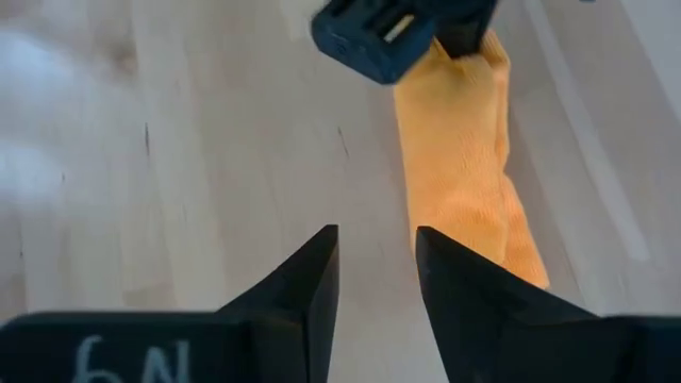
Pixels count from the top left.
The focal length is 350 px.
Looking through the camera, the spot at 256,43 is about 11.2 inches away.
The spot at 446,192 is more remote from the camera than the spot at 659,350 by 7.1 inches.
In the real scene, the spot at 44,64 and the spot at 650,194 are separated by 19.8 inches, point to point.
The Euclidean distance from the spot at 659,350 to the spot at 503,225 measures 7.2 inches.
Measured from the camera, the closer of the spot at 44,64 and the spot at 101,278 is the spot at 101,278.
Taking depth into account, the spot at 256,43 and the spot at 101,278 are 9.0 inches apart.
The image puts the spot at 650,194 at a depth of 8.5 inches.
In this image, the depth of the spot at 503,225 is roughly 8.1 inches.
